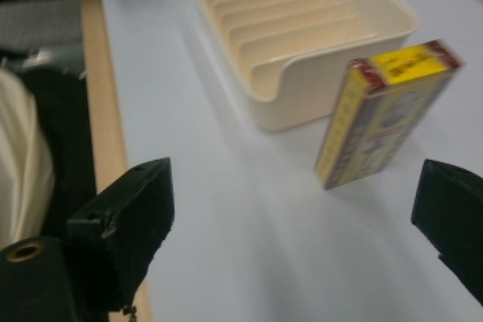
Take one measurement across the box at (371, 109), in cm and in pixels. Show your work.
Physical size ≈ 12.4 cm
Opposite edges: (319, 179), (421, 44)
Size in pixels = sqrt((421 - 319)^2 + (179 - 44)^2) = 169 px
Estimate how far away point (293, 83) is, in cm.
22.1
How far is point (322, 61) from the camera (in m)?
0.21
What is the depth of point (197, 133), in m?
0.28
